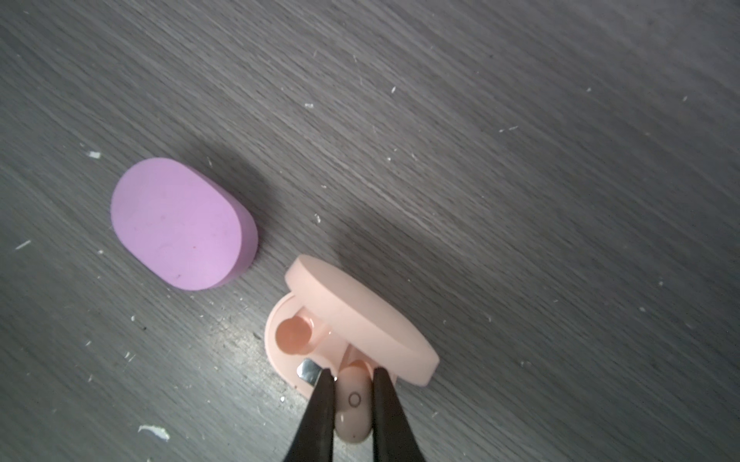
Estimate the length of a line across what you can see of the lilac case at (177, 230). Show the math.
Real size ≈ 4.2 cm
Edges: (148, 268), (215, 183)
Size in pixels = sqrt((215 - 148)^2 + (268 - 183)^2) = 108 px
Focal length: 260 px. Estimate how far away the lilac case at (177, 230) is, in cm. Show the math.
Depth = focal length * real size / size in pixels = 260 * 4.2 / 108 = 10.1 cm
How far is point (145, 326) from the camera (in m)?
0.130
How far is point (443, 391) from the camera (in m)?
0.123
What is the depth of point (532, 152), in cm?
12.5
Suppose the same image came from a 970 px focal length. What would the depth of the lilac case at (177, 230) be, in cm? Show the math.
Depth = focal length * real size / size in pixels = 970 * 4.2 / 108 = 37.7 cm
